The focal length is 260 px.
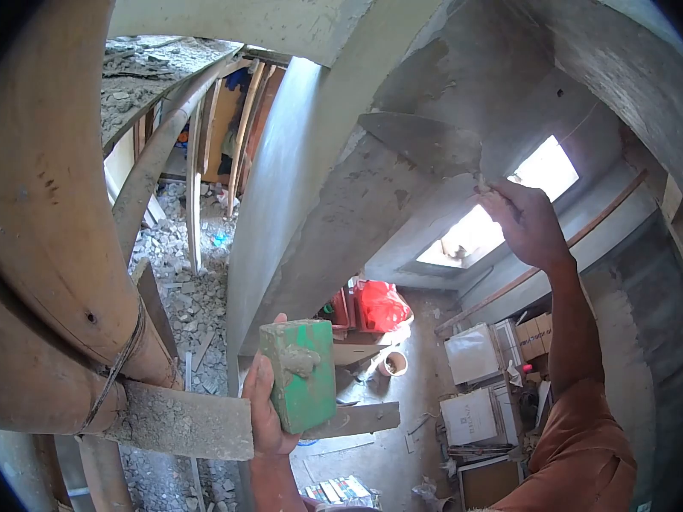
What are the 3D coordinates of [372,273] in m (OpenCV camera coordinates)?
(0.277, 0.157, 2.351)

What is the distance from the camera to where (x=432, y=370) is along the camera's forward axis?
255.2cm

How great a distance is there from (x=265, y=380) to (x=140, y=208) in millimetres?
308

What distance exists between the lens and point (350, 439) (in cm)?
175.3

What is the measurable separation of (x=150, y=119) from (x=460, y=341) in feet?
15.360

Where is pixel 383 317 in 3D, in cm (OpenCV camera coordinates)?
(25.8, 37.9, 159.1)

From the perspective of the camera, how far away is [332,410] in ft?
0.897

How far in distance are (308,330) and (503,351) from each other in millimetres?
2914

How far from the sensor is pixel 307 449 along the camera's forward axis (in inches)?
62.78

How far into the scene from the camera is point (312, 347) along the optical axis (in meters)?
0.267

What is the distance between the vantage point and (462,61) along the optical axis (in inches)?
8.21

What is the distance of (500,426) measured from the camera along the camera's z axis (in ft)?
5.883

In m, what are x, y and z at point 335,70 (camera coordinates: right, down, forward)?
(-0.013, -0.332, 0.385)

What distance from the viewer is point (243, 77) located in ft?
5.556

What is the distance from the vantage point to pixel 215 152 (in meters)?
2.476
